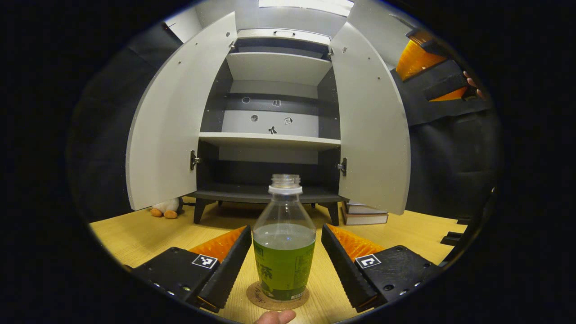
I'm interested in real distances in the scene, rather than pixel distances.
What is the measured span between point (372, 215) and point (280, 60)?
83.5 cm

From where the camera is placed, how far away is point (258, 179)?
2.131ft

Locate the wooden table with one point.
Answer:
(134,234)

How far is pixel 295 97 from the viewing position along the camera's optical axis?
2.239ft

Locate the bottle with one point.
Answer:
(283,252)

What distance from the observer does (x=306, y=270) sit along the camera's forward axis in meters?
0.104

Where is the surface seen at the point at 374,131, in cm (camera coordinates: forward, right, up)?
(29.0, 20.6, 8.9)

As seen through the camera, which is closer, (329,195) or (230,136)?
(230,136)

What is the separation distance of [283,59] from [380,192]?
2.211 ft

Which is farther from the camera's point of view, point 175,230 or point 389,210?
point 175,230

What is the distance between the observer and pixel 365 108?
31.4 cm

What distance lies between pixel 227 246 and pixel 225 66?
28.28 inches

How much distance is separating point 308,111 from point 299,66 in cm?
27.1

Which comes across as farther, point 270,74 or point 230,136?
point 270,74

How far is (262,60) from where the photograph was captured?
48.2 centimetres

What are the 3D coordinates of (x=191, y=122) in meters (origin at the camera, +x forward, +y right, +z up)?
(0.302, -0.253, 0.125)

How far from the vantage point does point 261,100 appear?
656 mm

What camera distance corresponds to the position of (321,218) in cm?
54.2

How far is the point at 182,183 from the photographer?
0.915 feet
